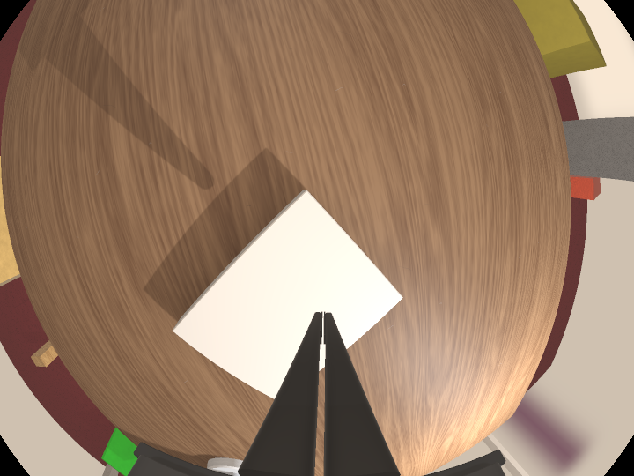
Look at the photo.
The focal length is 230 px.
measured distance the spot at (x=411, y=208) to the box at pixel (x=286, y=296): 138 mm
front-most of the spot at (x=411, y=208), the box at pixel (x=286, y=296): the box at pixel (x=286, y=296)
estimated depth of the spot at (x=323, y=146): 181 mm
